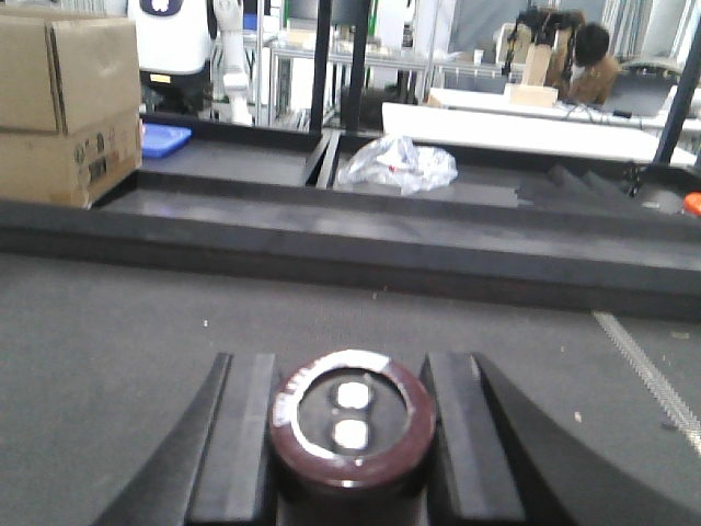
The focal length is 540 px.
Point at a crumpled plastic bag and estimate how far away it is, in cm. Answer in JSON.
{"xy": [397, 164], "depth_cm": 141.4}
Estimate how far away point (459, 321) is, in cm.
66.8
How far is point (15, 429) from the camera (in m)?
0.453
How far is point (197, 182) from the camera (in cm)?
94.1
